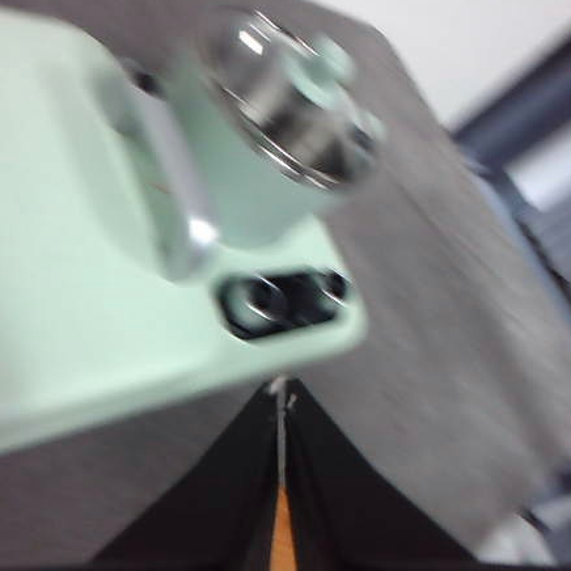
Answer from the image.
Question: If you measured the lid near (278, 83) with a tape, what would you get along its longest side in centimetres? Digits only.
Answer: 15.1

